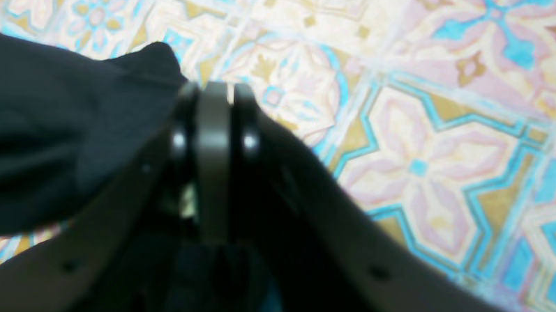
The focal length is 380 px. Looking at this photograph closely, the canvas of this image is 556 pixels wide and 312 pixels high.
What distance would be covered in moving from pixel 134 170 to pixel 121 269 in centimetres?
2.5

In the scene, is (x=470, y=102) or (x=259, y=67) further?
(x=259, y=67)

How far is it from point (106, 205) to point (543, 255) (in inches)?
7.31

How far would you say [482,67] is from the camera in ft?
0.673

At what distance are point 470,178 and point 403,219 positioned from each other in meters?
0.036

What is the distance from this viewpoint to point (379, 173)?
207 mm

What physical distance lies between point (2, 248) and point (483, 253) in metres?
0.284

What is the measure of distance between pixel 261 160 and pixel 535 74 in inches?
6.70

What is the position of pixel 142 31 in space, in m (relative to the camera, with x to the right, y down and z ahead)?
(-0.102, -0.094, 0.272)

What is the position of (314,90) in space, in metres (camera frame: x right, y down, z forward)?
(0.020, -0.039, 0.226)

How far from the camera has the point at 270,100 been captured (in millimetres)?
232

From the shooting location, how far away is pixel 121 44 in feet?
0.905

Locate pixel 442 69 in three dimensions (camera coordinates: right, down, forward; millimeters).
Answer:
(84, -45, 210)

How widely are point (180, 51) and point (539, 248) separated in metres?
0.225

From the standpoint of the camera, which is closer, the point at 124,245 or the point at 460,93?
the point at 124,245

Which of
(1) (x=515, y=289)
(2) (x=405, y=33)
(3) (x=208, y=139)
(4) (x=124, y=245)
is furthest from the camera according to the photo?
(2) (x=405, y=33)

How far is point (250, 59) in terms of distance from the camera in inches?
9.51

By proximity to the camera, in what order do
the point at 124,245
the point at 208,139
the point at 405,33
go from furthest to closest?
the point at 405,33 → the point at 208,139 → the point at 124,245

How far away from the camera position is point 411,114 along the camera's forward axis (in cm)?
20.9

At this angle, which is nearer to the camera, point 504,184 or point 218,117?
point 218,117

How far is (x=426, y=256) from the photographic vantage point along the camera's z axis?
7.61 inches

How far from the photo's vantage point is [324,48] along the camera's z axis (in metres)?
0.229

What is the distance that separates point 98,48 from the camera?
281 millimetres
